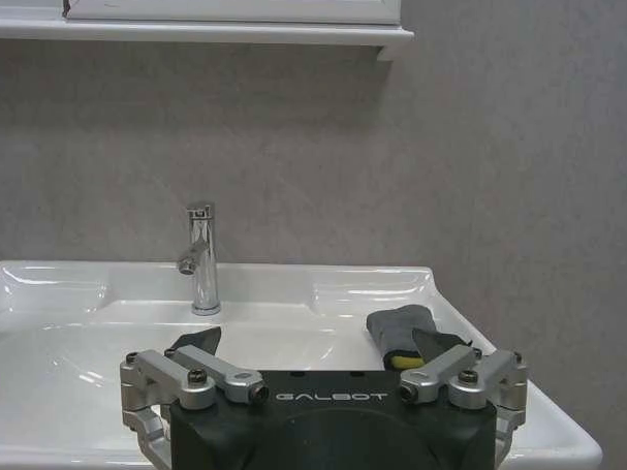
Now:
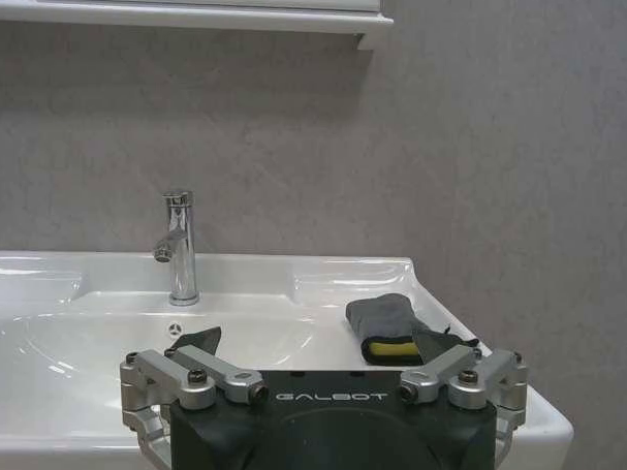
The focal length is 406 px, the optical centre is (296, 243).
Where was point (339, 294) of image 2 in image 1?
[359, 305]
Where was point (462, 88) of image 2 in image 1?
[481, 97]
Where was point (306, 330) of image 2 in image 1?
[327, 340]
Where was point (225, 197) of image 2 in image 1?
[245, 208]
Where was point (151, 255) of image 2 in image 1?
[174, 266]
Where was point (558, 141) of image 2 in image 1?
[580, 148]
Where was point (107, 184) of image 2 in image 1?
[131, 196]
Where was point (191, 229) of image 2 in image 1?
[213, 240]
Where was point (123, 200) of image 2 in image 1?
[146, 212]
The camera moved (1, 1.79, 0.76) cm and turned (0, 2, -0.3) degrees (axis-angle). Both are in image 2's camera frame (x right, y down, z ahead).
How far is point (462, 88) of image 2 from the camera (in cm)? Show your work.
Match in image 1: (481, 97)
Lens distortion: small
Without the rotation = (481, 97) rotated by (0, -2, 0.3) degrees = (465, 100)
Parallax in y = 100 - 88 = 12 px
Pixels from centre = 100 - 243 = -143 px
Depth = (focal length · move down - pixels from centre · move ahead) / parallax = (406 · 1.79 - (-143) · 0.76) / 12 = (726.74 - (-108.68)) / 12 = 835.42 / 12 = 69.6 cm
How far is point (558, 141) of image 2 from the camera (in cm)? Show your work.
Match in image 1: (580, 148)
Lens distortion: small
Without the rotation = (580, 148) rotated by (0, -2, 0.3) degrees = (560, 152)
Parallax in y = 152 - 141 = 11 px
Pixels from centre = 152 - 243 = -91 px
Depth = (focal length · move down - pixels from centre · move ahead) / parallax = (406 · 1.79 - (-91) · 0.76) / 11 = (726.74 - (-69.16)) / 11 = 795.9 / 11 = 72.4 cm
